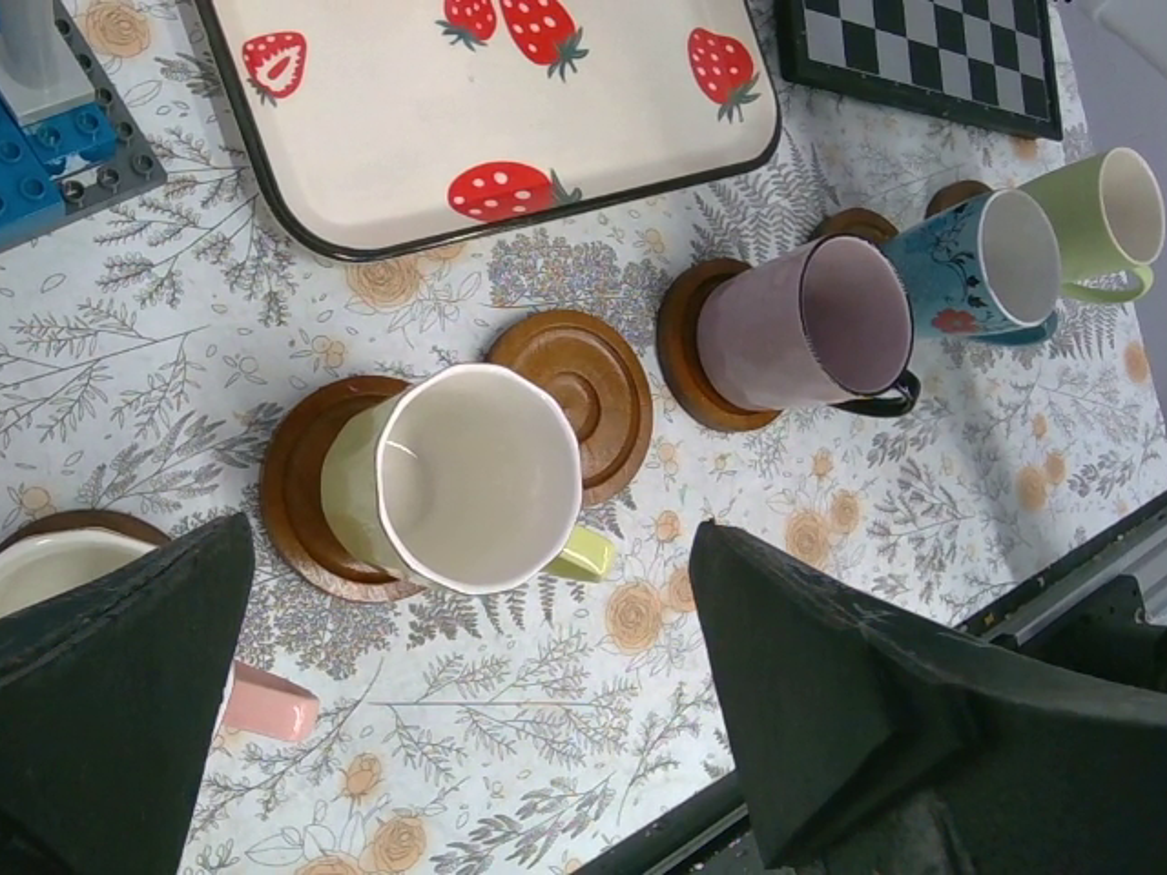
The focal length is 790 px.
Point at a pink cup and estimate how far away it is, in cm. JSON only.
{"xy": [766, 350], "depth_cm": 42.4}
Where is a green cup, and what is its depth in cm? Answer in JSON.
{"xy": [1100, 195], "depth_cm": 50.6}
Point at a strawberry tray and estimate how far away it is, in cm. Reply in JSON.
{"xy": [449, 119], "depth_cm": 42.3}
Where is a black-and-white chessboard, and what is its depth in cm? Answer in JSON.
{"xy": [949, 59], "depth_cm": 60.1}
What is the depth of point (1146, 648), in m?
0.57
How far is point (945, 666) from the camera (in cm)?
8.0
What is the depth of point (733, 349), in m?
0.45
